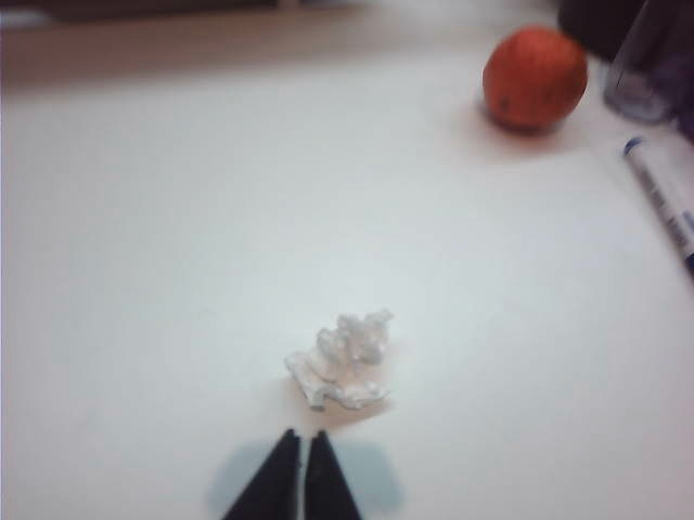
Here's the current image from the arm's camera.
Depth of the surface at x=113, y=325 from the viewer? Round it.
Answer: About 0.28 metres from the camera.
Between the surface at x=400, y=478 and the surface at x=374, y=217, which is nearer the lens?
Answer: It looks like the surface at x=400, y=478 is nearer.
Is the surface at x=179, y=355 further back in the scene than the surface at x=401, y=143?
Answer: no
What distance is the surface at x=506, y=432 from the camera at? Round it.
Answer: It's roughly 0.26 metres from the lens.
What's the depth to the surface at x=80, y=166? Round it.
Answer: It's 0.36 metres away.
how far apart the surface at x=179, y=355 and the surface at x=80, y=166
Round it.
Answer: ~0.18 metres
